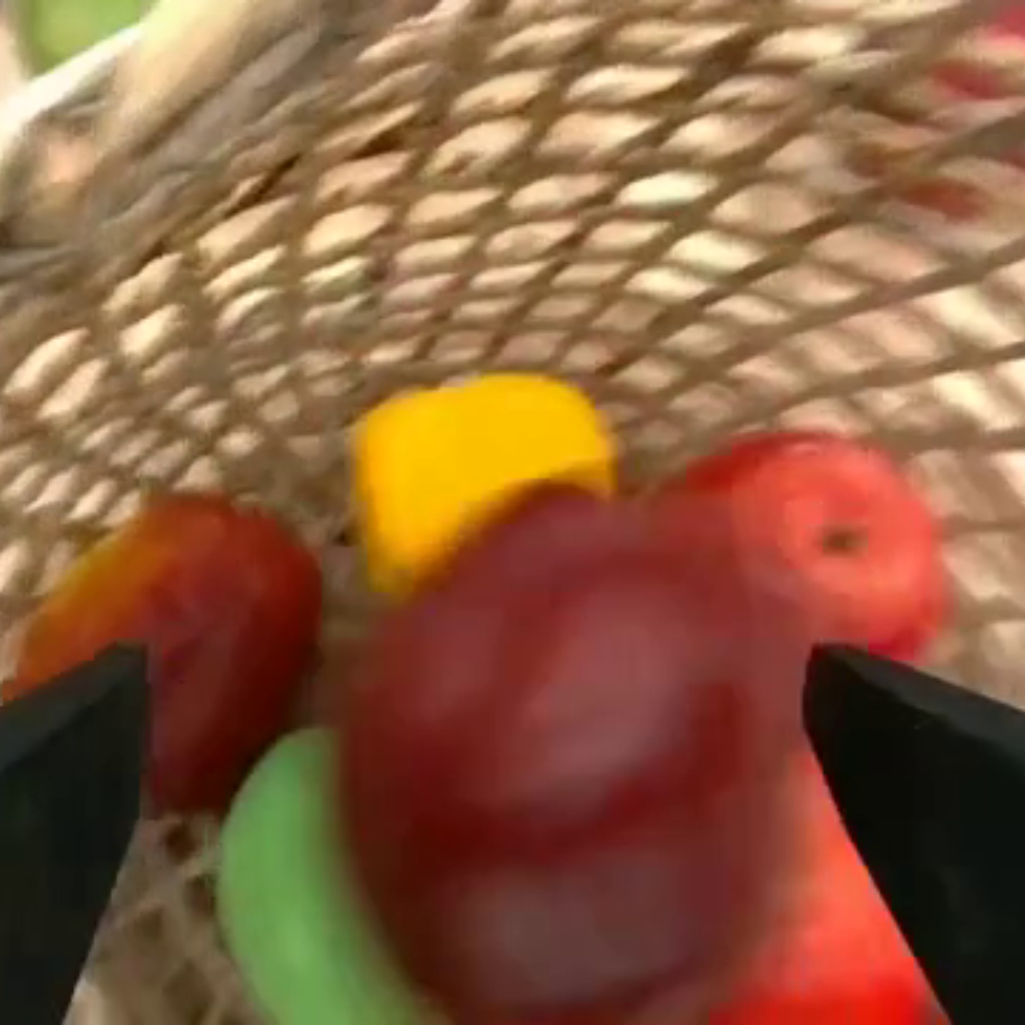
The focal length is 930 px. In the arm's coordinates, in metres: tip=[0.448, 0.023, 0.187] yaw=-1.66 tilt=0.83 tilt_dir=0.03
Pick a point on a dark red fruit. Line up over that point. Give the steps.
Dark red fruit: pixel (570, 755)
Going straight down, the gripper lands at: (504, 761)
Gap right in the picture ≈ 0.011 m
Gap up in the picture ≈ 0.001 m
Picture right, in the arm's axes = (cos(yaw), sin(yaw)) = (cos(-1.66), sin(-1.66)) = (-0.089, -0.996)
Picture up, in the arm's axes = (-sin(yaw), cos(yaw)) = (0.996, -0.089)
Move = gap right · picture right + gap up · picture up = 0.011 · (-0.089, -0.996) + 0.001 · (0.996, -0.089) = (0.000, -0.011) m
Goal = tip + move = (0.448, 0.023) + (0.000, -0.011) = (0.448, 0.012) m
Length of the move = √(0.000² + (-0.011)²) = 0.011 m
Lined up to begin with (within 0.02 m)? 0.011 < 0.02, so yes
